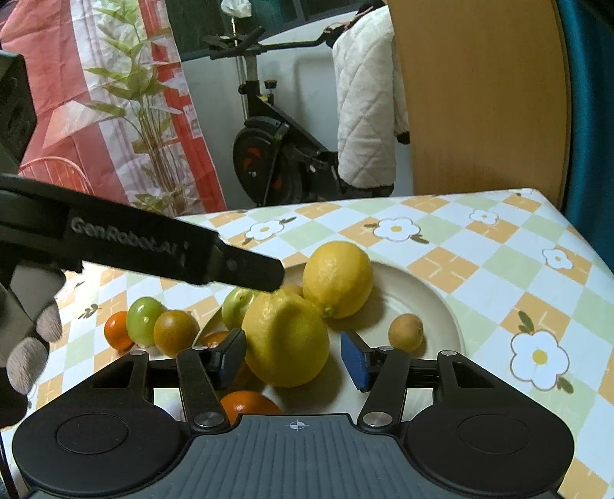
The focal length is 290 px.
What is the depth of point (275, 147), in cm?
111.2
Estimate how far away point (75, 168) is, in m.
0.711
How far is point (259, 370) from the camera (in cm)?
14.6
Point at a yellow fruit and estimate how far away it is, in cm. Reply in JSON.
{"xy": [337, 274], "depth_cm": 20.0}
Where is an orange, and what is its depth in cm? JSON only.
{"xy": [116, 335], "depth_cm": 24.1}
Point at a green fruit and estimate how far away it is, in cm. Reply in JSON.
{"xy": [144, 312], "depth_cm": 23.6}
